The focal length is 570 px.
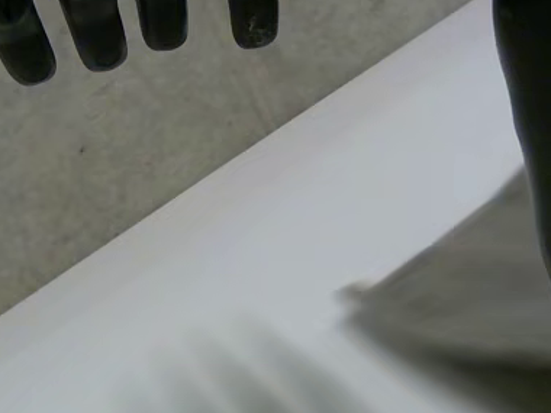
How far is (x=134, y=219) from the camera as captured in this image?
2.101 ft

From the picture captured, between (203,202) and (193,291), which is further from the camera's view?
(203,202)

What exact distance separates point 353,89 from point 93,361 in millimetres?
450

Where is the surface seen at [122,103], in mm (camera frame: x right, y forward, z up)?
(-166, 621, 112)

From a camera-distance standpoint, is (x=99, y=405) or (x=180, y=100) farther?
(x=180, y=100)

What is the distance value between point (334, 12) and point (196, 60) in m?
0.19

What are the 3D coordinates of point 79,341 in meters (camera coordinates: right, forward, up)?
(-0.159, 0.454, -0.109)

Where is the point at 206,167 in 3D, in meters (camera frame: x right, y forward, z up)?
(-0.081, 0.672, 0.046)

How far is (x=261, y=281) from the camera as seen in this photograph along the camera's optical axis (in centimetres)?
42.0

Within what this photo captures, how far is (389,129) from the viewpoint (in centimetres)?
56.8

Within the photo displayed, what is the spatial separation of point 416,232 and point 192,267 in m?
0.19

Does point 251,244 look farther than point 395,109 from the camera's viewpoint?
No

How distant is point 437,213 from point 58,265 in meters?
0.41

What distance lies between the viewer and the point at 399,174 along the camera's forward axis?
0.48m

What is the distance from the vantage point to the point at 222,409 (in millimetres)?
321

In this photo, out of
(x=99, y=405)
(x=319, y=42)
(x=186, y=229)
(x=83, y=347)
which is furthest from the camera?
(x=319, y=42)

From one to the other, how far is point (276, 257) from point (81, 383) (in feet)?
0.56

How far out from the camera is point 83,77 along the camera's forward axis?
0.60m

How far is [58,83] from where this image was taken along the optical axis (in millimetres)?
589

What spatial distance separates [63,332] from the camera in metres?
0.48

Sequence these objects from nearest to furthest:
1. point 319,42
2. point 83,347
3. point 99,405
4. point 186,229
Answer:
point 99,405, point 83,347, point 186,229, point 319,42

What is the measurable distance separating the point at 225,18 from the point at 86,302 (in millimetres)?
356

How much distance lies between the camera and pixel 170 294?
1.502 ft
